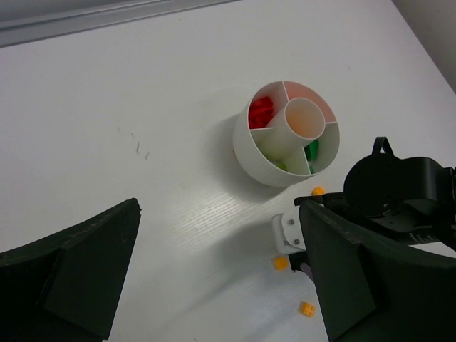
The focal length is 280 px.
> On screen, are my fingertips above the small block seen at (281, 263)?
yep
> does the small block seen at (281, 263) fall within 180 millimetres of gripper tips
nope
